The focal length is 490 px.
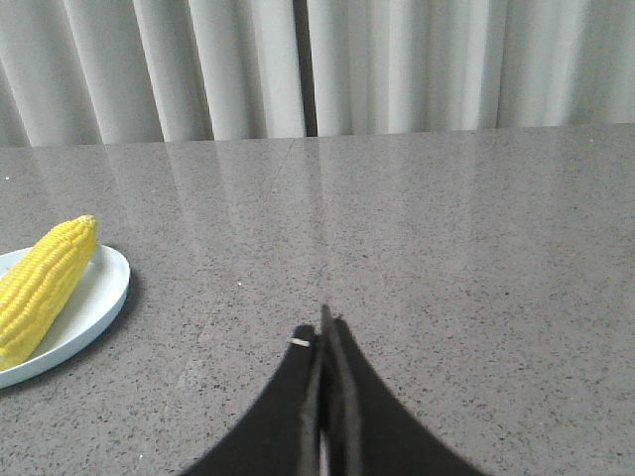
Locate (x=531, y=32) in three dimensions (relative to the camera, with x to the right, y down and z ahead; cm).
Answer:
(30.0, -26.9, 68.2)

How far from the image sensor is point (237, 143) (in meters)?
0.777

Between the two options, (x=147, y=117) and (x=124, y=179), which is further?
(x=147, y=117)

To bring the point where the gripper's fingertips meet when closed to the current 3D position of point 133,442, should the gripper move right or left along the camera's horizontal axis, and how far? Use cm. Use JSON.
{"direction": "left", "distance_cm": 11.1}

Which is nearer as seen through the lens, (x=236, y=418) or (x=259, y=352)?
(x=236, y=418)

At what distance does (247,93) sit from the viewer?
79.0 cm

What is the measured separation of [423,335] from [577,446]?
0.115 meters

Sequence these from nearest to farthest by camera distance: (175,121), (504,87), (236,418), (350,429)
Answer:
(350,429) < (236,418) < (504,87) < (175,121)

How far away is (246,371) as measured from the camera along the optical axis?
0.337 m

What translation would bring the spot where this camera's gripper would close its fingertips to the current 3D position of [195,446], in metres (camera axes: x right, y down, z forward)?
(-0.072, 0.097, 0.171)

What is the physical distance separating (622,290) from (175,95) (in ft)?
2.187

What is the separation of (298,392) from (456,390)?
0.255 metres

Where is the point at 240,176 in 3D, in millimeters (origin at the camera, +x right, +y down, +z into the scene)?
(-99, -68, 654)

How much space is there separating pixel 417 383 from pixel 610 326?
0.490 ft

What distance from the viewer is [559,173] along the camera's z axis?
579mm

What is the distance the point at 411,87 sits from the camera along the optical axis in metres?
0.727

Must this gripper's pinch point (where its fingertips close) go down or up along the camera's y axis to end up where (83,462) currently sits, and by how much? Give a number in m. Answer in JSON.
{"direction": "down", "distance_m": 0.104}

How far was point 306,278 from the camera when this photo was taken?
16.94 inches

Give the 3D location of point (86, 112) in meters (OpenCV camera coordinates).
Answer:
(-0.384, -0.193, 0.832)

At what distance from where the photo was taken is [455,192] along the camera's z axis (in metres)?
0.556

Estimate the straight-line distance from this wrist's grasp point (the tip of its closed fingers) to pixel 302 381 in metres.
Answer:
0.031

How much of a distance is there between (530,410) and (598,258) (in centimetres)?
19.3

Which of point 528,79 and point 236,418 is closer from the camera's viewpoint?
point 236,418

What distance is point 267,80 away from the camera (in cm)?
75.9

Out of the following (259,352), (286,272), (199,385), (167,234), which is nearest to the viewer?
(199,385)

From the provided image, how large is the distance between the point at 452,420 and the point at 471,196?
31.0 cm

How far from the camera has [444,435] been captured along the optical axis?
0.281 meters
